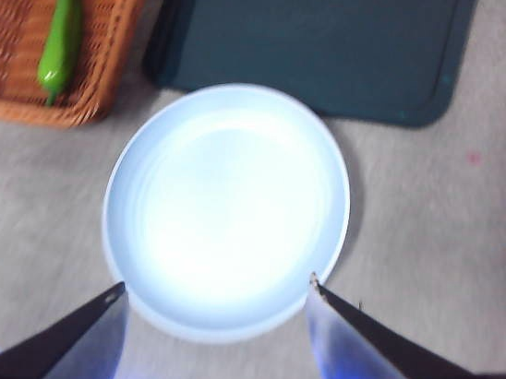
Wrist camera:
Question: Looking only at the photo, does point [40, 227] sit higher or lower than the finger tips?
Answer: Point [40, 227] is higher in the photo.

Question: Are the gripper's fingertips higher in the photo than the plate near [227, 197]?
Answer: No.

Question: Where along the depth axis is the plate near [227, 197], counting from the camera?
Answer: Along the camera's viewing axis, the plate is 343 millimeters out.

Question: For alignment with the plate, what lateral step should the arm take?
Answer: The lateral move that lines the hand up with the plate is 9 millimeters to the right.

